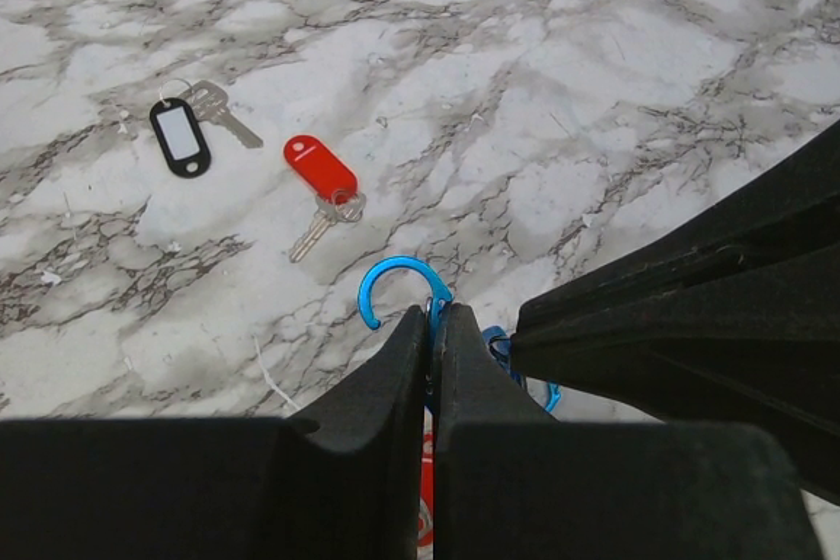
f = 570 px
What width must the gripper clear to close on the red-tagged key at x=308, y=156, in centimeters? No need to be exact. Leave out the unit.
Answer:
2
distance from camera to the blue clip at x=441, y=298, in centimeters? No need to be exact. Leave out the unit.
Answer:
15
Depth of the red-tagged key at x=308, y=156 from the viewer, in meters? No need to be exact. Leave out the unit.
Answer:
0.31
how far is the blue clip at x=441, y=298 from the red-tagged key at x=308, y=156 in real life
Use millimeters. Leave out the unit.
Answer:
197
